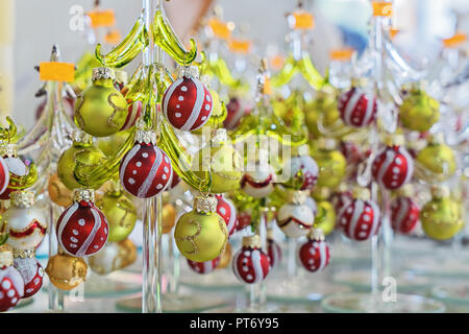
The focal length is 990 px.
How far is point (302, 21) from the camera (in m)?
0.71
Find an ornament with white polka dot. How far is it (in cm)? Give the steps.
Location: (145, 170)
Opposite edges: (141, 197), (149, 143)
Size in pixels = sqrt((149 - 141)**2 + (197 - 143)**2) = 55 px
Actual size ~ 2.6 cm
Distance = focal length * actual size / size in pixels = 990 * 2.6 / 55 = 46.8 cm
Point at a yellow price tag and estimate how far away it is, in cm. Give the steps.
Location: (57, 71)
Opposite edges: (40, 71), (74, 72)
Size in pixels = sqrt((74 - 40)**2 + (72 - 71)**2) = 34 px
Actual size ~ 2.0 cm
Distance = focal length * actual size / size in pixels = 990 * 2.0 / 34 = 58.2 cm
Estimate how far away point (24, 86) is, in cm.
62.2
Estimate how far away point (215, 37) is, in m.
0.75
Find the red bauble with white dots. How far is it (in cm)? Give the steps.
Location: (82, 229)
Opposite edges: (79, 256), (84, 200)
Size in pixels = sqrt((84 - 79)**2 + (256 - 200)**2) = 56 px
Actual size ~ 2.7 cm
Distance = focal length * actual size / size in pixels = 990 * 2.7 / 56 = 47.7 cm
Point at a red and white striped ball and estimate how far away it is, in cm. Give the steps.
Location: (187, 103)
Opposite edges: (184, 76), (190, 130)
Size in pixels = sqrt((190 - 184)**2 + (130 - 76)**2) = 54 px
Actual size ~ 2.6 cm
Distance = focal length * actual size / size in pixels = 990 * 2.6 / 54 = 47.7 cm
